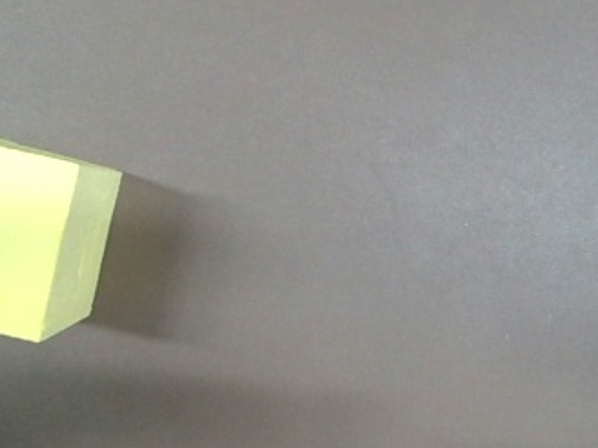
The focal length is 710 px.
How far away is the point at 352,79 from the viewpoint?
0.309 m

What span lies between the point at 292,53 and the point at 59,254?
0.415 ft

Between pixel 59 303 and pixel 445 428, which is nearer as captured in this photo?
pixel 59 303

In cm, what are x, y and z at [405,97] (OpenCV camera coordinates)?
(4.7, -5.5, 30.9)

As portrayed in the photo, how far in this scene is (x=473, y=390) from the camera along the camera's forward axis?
31.1cm

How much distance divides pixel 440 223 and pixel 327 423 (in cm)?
10.3

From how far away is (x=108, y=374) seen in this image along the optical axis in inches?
12.32

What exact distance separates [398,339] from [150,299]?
0.109 metres

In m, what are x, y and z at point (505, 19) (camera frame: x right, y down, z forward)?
(0.091, -0.091, 0.308)

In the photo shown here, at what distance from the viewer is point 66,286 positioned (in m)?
0.273

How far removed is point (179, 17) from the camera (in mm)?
310

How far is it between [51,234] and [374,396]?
0.149 metres

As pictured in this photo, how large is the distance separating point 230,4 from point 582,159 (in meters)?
0.168

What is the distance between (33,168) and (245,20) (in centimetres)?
10.9

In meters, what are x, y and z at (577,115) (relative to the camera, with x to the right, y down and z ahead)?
(0.125, -0.049, 0.308)

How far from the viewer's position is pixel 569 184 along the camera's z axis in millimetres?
309

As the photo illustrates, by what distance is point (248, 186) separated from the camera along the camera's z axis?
310 mm

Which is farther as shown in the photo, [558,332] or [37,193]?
[558,332]

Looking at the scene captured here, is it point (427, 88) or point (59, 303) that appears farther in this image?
point (427, 88)

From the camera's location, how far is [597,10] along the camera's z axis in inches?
12.10

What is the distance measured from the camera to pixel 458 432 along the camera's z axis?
31.1 cm
